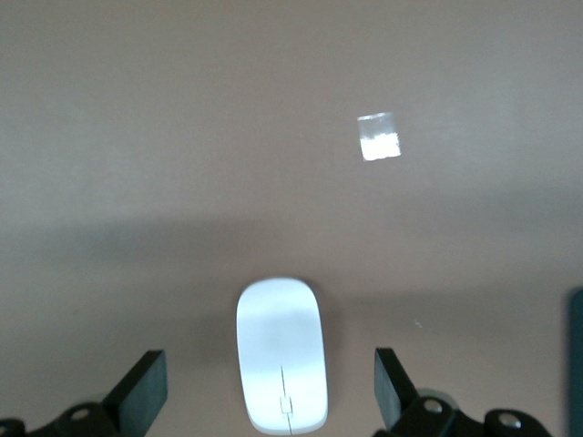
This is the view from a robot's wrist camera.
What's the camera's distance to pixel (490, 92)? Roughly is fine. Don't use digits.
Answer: Twenty-three centimetres
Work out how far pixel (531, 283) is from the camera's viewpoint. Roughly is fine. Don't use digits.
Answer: Twenty-five centimetres
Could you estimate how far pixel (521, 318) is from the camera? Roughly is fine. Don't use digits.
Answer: Twenty-five centimetres
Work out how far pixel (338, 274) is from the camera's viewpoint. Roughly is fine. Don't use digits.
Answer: Twenty-five centimetres
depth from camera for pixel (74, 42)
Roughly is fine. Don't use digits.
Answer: Twenty-four centimetres
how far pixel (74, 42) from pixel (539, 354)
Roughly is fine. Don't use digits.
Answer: Thirty-nine centimetres
